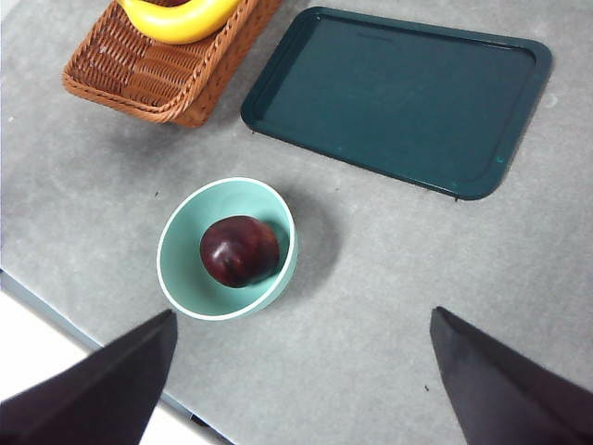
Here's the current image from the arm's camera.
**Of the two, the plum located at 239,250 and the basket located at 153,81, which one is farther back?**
The basket

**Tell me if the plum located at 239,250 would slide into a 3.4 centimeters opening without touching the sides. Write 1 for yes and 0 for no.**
0

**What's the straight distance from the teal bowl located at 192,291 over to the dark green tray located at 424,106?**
Roughly 26.4 centimeters

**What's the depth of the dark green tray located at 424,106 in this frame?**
Roughly 38.5 centimeters

